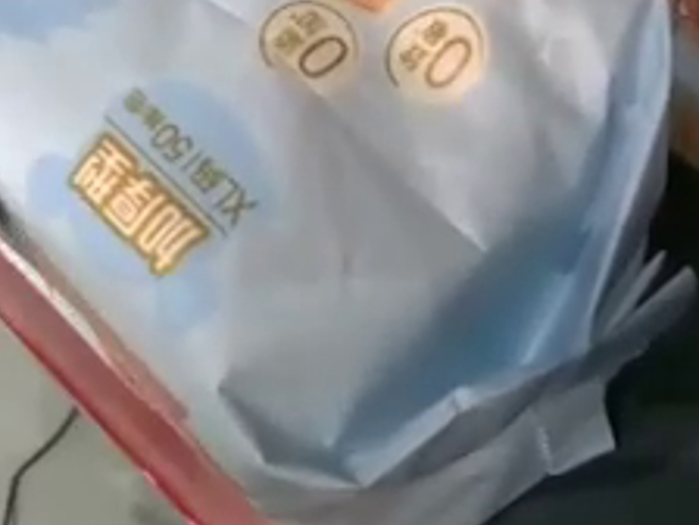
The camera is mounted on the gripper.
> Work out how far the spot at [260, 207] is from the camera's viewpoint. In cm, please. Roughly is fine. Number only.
10
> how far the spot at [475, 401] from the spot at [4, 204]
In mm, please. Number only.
58
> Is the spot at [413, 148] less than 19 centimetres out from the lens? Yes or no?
yes
